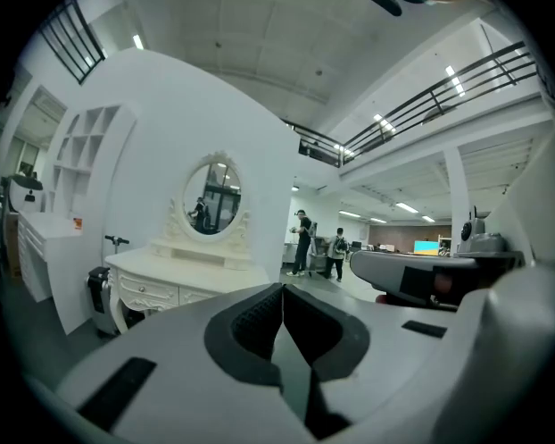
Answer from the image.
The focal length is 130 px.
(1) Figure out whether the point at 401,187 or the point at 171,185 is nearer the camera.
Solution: point at 171,185
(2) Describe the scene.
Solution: This is a wide-angle view of a bright, high-ceilinged indoor space with white walls and an upper level behind dark railings. A white vanity table with an ornate oval mirror stands against a white wall, with white shelves to its left. People stand in the background, and a gripper with dark jaws fills the foreground.
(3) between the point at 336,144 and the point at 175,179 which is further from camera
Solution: point at 336,144
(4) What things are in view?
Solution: A gripper, a white vanity with an oval mirror, white shelves, people, a lit screen, railings and ceiling lights are in view.
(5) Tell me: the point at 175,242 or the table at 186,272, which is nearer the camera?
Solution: table at 186,272
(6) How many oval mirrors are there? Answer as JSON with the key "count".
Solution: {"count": 1}
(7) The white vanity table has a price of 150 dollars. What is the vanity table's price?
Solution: 150 dollars
